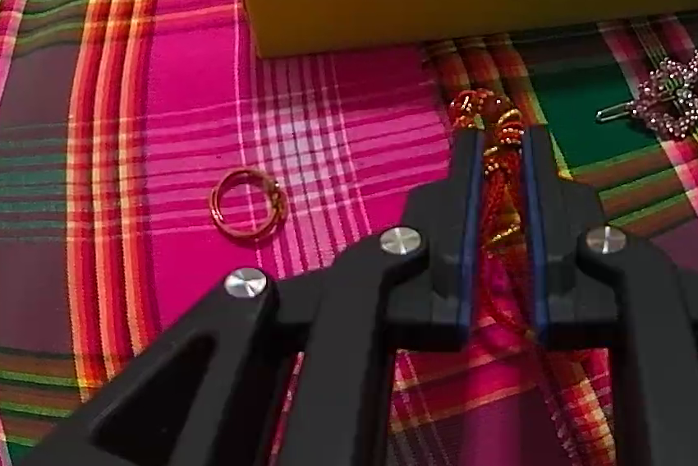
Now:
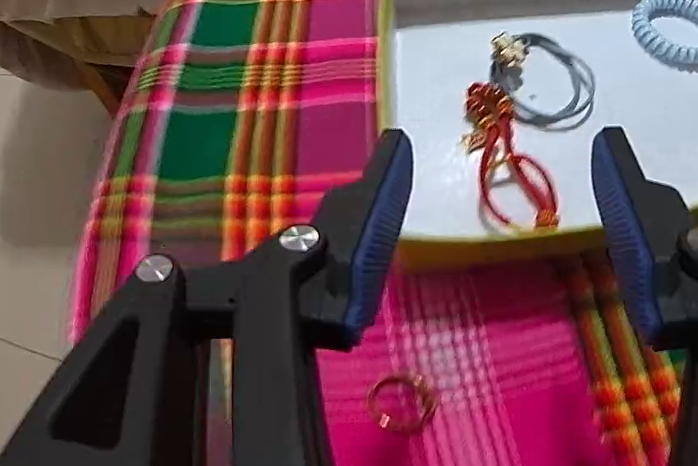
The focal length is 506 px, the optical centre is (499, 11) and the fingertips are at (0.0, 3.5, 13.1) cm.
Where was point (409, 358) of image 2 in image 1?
[259, 152]
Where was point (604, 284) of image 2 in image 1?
[480, 71]
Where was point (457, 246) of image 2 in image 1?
out of view
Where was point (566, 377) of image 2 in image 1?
[435, 174]
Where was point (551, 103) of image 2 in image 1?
out of view
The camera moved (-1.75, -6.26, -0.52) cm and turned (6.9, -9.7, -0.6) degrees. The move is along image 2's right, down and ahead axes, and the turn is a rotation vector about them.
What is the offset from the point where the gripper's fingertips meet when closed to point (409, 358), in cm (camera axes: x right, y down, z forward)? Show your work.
In image 1: (259, 152)
Lens distortion: too large to triangulate
Estimated depth ≈ 14.2 cm
Right of the camera ≈ -3.1 cm
Down from the camera ≈ 11.9 cm
From the fingertips = (right, down, depth) − fingertips = (-3.1, 11.9, 14.2) − (0.0, 3.5, 13.1) = (-3.1, 8.4, 1.1) cm
Between the fingers? no
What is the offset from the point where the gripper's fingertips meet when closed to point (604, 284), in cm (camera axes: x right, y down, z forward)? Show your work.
In image 1: (480, 71)
Lens distortion: too large to triangulate
Estimated depth ≈ 16.9 cm
Right of the camera ≈ 4.0 cm
Down from the camera ≈ 10.4 cm
From the fingertips = (right, down, depth) − fingertips = (4.0, 10.4, 16.9) − (0.0, 3.5, 13.1) = (4.0, 6.9, 3.8) cm
Between the fingers? no
